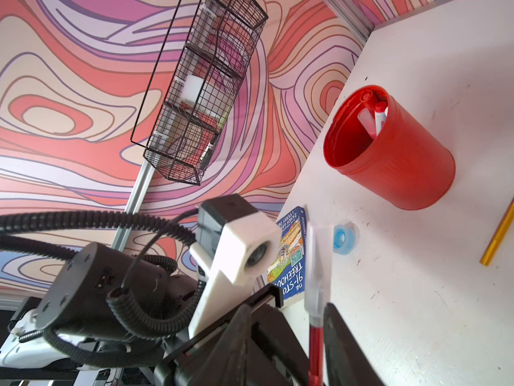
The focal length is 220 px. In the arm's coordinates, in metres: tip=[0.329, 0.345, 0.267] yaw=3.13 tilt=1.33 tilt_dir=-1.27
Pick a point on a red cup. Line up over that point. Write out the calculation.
Red cup: at (407, 174)
Going straight down, the gripper lands at: (490, 360)
Error right in the image ≈ 0.027 m (as if seen from straight overhead; perspective puts the point's pixel left of the landing spot)
Error up in the image ≈ 0.165 m
Image right, in the arm's axes = (cos(yaw), sin(yaw)) = (cos(3.13), sin(3.13)) = (-1.000, 0.012)
Image up, in the arm's axes = (-sin(yaw), cos(yaw)) = (-0.012, -1.000)
Move = error right * image right + error up * image up = 0.027 * (-1.000, 0.012) + 0.165 * (-0.012, -1.000) = (-0.029, -0.165) m
Goal = tip + move = (0.329, 0.345) + (-0.029, -0.165) = (0.300, 0.180) m
Distance to move = sqrt((-0.029)^2 + (-0.165)^2) = 0.168 m
Lined up already (within 0.02 m)? 0.168 >= 0.02, so no
